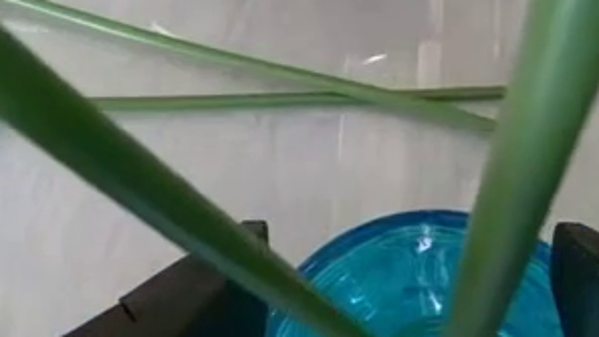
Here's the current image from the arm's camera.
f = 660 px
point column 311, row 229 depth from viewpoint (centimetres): 19.6
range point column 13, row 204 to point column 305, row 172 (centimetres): 9.0
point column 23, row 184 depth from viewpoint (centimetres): 20.9
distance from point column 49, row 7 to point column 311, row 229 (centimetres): 11.3
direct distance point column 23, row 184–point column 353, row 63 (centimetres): 10.9
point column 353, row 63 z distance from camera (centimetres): 20.4
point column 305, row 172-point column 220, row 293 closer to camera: point column 220, row 293
